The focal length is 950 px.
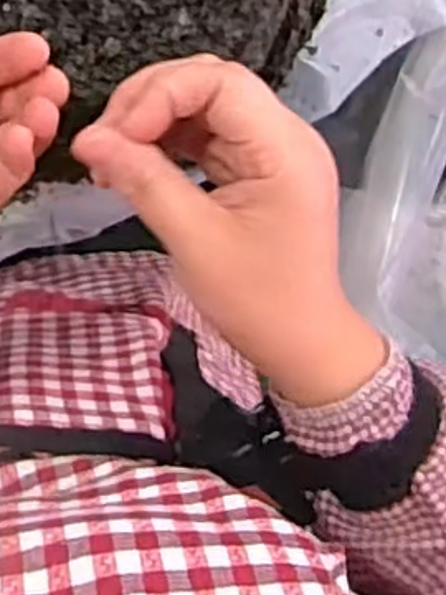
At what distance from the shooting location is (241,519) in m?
0.326

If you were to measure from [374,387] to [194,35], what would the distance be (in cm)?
16.8

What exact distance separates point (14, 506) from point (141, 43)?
20.1 cm

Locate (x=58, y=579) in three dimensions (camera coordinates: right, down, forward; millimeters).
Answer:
(-48, 82, 289)

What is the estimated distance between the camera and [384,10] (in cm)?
59.5

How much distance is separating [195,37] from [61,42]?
59 millimetres

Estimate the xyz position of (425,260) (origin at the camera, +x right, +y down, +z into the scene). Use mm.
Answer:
(207, -39, 970)

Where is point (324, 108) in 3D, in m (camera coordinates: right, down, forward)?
(0.064, -0.120, 0.593)

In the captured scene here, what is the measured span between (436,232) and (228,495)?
685 millimetres

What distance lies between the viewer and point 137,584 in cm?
28.7

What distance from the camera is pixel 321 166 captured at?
0.338 m

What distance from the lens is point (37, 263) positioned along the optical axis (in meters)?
0.748

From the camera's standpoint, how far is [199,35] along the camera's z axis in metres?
0.408

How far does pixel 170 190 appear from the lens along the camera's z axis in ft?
1.105

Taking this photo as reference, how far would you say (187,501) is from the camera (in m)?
0.336

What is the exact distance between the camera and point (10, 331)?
53.8cm
